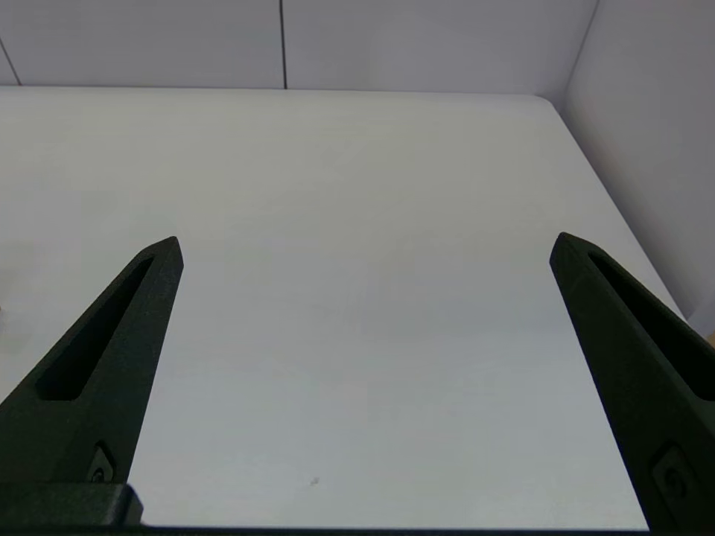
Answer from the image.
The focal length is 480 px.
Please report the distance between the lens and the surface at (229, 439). 31.8 cm
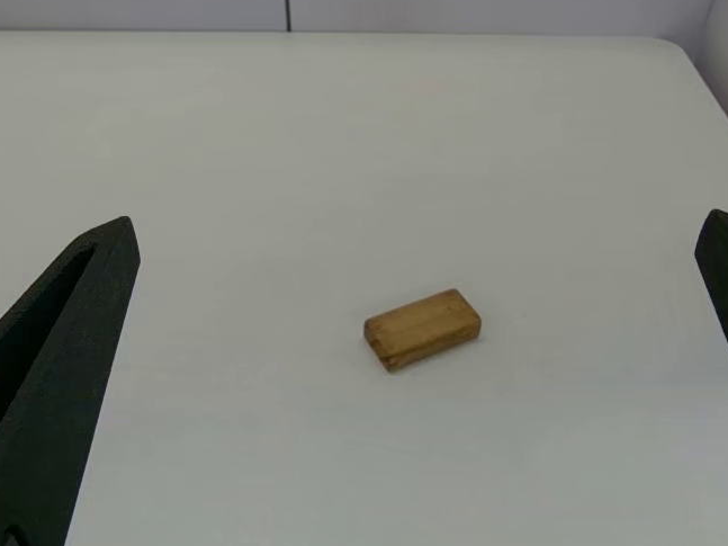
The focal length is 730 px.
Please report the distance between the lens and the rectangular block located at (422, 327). 40.3 cm
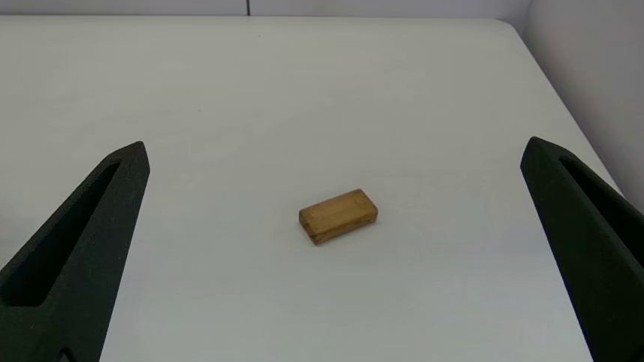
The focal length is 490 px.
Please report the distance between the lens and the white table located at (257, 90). 57.8 cm
